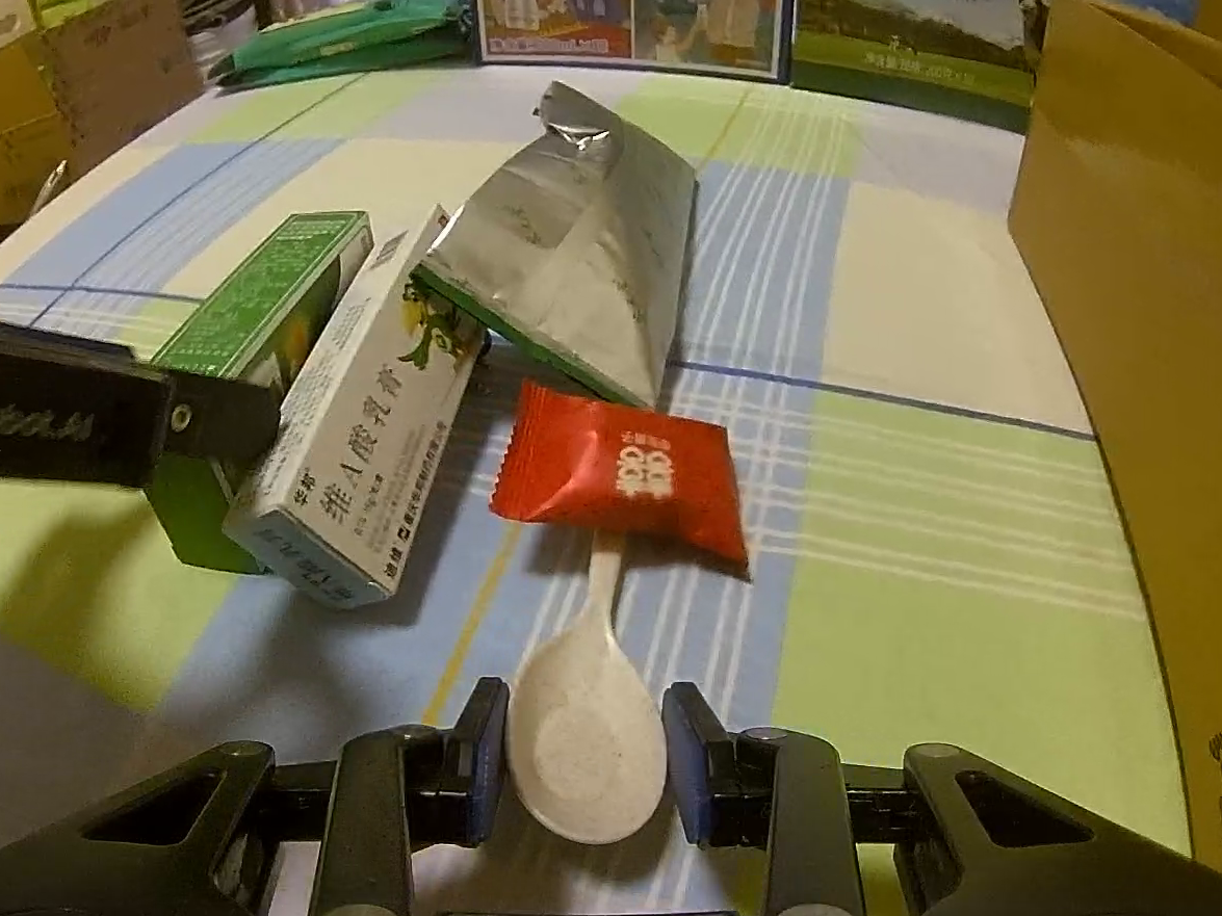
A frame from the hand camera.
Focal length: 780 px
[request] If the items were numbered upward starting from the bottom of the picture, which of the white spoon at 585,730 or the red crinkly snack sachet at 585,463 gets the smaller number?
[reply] the white spoon
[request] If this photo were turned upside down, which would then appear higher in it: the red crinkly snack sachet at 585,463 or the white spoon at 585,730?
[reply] the white spoon
